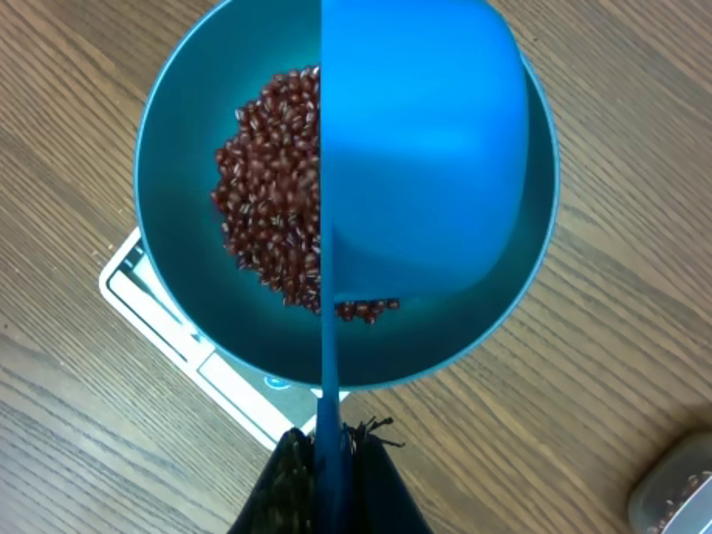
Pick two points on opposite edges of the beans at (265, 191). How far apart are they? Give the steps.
Physical size ≈ 9.7 cm
Edge pixels: (265, 85), (265, 285)
Apparent size = 285 − 85 = 200 px
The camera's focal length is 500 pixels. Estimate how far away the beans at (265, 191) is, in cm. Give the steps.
Distance from the camera = focal length × physical size / apparent size = 500 × 9.7 / 200 = 24.2 cm
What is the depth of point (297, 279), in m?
0.248
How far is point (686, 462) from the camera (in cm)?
27.6
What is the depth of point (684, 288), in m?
0.293
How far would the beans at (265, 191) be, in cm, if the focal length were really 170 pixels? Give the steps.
Distance from the camera = focal length × physical size / apparent size = 170 × 9.7 / 200 = 8.2 cm
